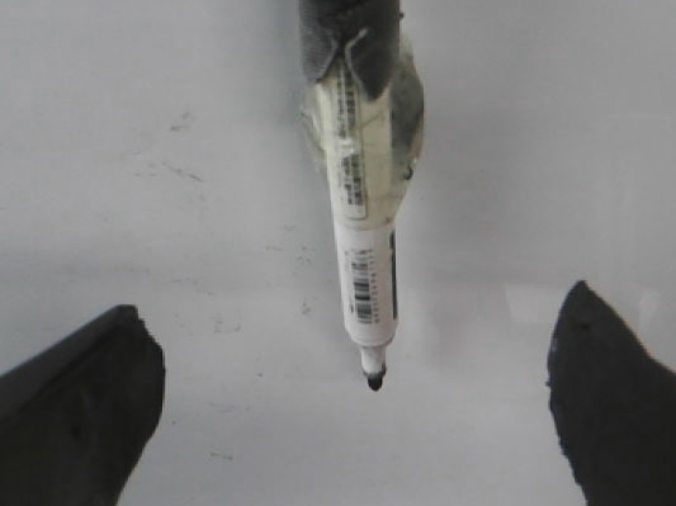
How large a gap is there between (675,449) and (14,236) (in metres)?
0.17

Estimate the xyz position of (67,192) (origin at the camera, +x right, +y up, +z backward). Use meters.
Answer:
(-0.073, 0.017, -0.170)

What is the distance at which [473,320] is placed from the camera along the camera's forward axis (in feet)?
0.65

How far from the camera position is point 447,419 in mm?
223

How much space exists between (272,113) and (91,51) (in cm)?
4.5

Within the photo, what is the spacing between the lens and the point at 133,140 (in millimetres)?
162

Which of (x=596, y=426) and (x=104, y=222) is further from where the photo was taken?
(x=104, y=222)

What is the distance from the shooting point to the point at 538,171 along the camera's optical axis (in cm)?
17.0

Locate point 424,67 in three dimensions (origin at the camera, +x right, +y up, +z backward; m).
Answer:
(0.022, 0.047, -0.154)

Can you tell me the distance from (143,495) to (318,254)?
0.410 ft

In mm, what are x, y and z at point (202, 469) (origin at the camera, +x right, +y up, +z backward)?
(-49, -78, -235)

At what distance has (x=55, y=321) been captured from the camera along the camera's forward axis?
0.19 meters

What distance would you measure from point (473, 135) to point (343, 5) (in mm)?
60

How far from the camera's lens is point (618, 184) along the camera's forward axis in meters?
0.17

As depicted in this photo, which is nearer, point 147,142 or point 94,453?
point 94,453

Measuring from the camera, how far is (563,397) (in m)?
0.11

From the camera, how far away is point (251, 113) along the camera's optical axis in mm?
159

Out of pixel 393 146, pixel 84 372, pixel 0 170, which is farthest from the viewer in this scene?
pixel 0 170

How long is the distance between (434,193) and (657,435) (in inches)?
3.98

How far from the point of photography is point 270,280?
189mm

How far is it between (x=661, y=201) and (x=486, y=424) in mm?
98

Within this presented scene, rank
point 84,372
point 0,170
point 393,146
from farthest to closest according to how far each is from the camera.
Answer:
point 0,170 → point 393,146 → point 84,372

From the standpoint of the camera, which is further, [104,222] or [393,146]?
[104,222]
